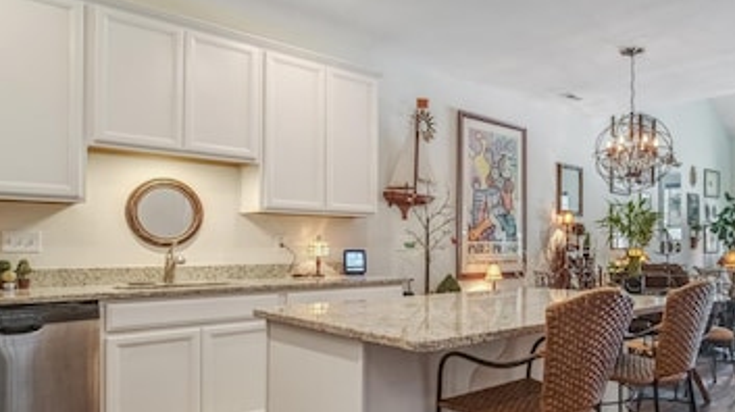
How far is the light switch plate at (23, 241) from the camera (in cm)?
314.8
